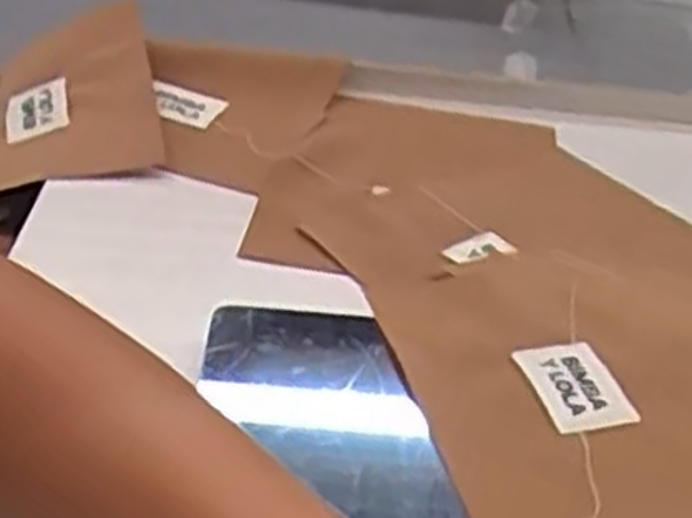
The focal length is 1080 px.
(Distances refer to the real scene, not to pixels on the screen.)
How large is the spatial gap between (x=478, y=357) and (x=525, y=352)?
2.3 centimetres

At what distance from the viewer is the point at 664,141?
81.5 cm

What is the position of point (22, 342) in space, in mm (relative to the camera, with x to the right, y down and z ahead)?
(-108, 28, 365)

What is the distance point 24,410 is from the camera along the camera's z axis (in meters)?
0.364

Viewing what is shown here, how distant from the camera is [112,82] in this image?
740mm

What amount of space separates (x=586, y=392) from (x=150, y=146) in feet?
1.089

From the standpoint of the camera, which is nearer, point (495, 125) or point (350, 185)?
point (350, 185)

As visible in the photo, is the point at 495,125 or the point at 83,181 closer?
the point at 83,181

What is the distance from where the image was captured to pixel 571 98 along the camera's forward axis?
2.611ft

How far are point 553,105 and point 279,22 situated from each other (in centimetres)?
43.6

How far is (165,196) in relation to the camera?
2.179 feet

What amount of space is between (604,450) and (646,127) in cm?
39.3

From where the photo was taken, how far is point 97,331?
379 millimetres

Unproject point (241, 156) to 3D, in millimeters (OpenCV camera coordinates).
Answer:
(-68, -66, 711)

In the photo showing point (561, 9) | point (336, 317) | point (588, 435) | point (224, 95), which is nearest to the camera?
point (588, 435)

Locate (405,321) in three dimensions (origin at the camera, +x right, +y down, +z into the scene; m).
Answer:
(0.030, 0.031, 0.544)

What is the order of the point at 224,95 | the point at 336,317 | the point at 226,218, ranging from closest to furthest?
the point at 336,317
the point at 226,218
the point at 224,95

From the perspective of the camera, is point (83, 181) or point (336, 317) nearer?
point (336, 317)

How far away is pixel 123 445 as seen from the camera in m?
0.350

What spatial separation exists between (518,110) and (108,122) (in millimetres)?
297

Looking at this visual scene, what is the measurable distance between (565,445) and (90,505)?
0.219m

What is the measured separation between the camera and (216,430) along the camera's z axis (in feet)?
1.169

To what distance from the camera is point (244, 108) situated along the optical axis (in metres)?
0.750
